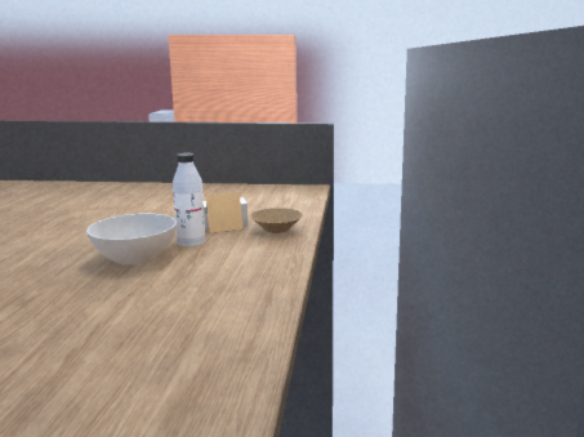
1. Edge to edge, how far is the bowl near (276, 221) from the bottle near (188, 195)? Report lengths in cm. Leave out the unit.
9.3
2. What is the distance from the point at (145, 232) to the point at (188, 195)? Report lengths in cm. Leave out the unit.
11.1
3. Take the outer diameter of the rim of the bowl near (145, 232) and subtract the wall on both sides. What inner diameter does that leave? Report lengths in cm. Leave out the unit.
14.0
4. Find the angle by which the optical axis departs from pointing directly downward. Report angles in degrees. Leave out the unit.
73
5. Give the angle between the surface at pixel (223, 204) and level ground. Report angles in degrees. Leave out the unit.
69
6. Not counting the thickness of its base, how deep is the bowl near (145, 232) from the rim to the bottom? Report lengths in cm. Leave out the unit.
5.8
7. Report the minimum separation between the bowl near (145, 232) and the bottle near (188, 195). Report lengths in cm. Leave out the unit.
1.4
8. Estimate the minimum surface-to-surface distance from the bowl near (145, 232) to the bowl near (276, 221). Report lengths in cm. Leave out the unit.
15.8
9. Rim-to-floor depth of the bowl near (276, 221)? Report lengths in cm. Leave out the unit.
2.9
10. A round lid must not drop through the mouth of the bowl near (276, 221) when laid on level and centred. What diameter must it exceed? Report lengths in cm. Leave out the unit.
10.3
